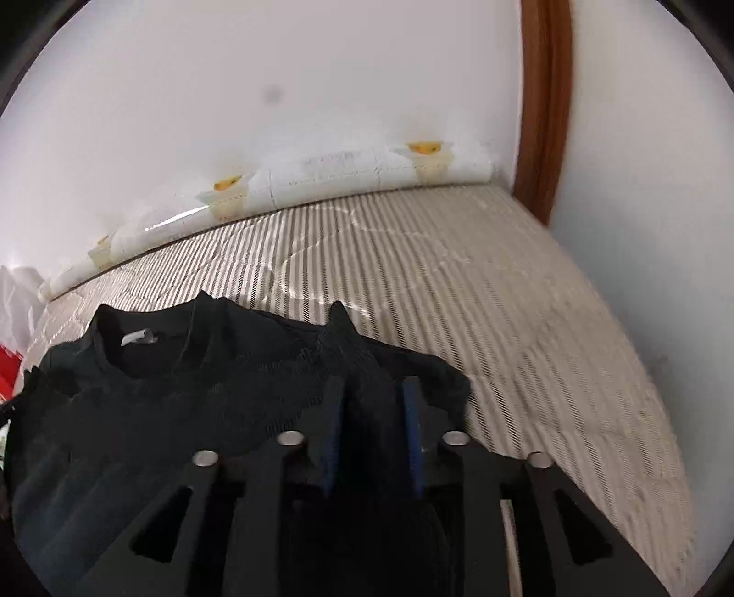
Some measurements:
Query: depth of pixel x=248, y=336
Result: The range from the camera to pixel x=248, y=336 is 6.4 in.
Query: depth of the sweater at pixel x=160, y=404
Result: The range from the camera to the sweater at pixel x=160, y=404 is 5.2 in.
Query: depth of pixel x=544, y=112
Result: The range from the camera to pixel x=544, y=112 is 10.1 in.
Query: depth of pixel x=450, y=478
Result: The range from the camera to pixel x=450, y=478 is 2.5 in.
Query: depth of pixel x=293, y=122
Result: The range from the camera to pixel x=293, y=122 is 10.8 in.
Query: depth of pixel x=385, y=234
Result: The range from the camera to pixel x=385, y=234 is 10.0 in.
